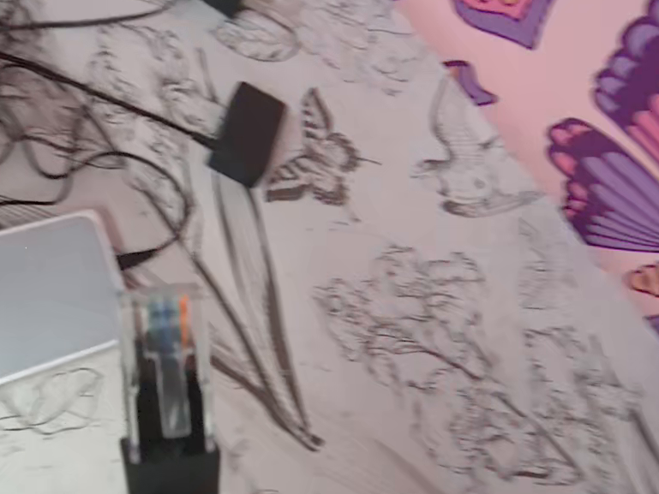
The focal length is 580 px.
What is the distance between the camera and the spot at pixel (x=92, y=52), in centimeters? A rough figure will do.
Approximately 34 cm.
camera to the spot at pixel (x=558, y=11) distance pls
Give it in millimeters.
Approximately 457 mm.
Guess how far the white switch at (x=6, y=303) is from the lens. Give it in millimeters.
Approximately 248 mm.
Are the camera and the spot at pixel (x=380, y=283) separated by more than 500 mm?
No.
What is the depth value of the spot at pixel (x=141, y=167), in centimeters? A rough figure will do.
Approximately 33 cm.
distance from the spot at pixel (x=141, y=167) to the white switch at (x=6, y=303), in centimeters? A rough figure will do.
Approximately 12 cm.
